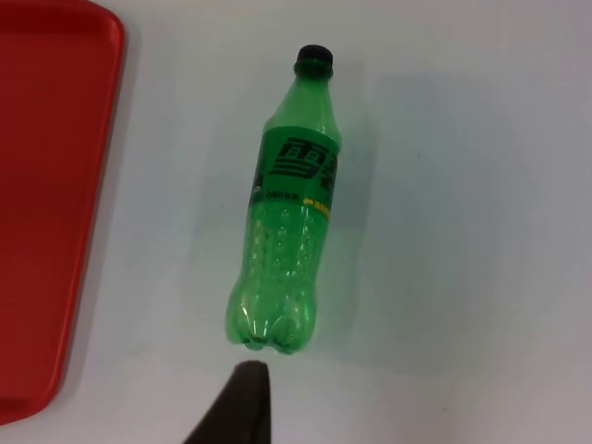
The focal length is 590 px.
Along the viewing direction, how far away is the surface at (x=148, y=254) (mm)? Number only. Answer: 467
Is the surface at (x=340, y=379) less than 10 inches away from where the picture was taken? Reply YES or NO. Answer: NO.
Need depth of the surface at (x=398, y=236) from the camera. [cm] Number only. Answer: 45.9
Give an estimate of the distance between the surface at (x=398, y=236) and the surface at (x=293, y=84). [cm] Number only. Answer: 14.7
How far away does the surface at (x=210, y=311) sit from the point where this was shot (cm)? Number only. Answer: 44.7
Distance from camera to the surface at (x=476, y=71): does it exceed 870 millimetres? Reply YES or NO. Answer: NO.
